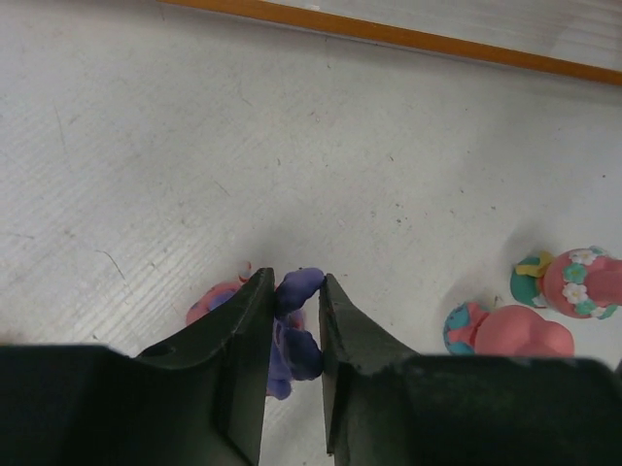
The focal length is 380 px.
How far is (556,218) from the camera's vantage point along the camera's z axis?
10.62 inches

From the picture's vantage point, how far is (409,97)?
249 mm

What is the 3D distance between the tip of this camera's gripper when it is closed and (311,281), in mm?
16

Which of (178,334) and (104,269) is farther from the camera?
(104,269)

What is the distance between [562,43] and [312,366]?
31.2 cm

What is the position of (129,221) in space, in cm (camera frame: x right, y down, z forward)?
(-9.3, -0.8, 19.8)

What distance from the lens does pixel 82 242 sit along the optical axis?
0.191 metres

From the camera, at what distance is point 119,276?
7.63 inches

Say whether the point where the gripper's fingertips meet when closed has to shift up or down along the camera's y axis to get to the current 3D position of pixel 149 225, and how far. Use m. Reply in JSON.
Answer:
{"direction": "up", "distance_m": 0.023}

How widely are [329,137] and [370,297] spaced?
9.9 centimetres

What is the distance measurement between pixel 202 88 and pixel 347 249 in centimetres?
12.4

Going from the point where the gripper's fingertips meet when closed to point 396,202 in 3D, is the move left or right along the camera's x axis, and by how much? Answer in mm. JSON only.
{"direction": "right", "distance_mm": 59}

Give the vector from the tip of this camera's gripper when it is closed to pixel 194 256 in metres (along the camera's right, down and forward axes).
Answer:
(-0.056, -0.007, 0.055)

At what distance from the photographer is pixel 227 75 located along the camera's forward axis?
8.63 inches

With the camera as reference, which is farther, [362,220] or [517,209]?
[517,209]

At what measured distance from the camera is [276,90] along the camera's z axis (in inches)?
8.89

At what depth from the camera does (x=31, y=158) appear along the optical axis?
189 millimetres

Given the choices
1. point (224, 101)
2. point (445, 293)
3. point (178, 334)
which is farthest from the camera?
point (445, 293)

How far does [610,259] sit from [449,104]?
0.133 m

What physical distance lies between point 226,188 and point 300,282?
0.099 m

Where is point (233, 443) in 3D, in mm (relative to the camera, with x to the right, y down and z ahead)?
(-14, 38, 70)

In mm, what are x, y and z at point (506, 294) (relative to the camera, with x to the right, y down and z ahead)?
(132, 38, 252)

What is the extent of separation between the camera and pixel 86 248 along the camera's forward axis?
0.628ft

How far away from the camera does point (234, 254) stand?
210 mm

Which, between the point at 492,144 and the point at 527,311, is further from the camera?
the point at 492,144

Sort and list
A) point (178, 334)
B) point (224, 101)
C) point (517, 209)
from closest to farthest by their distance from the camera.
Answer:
point (178, 334) < point (224, 101) < point (517, 209)

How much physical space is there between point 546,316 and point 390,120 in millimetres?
170
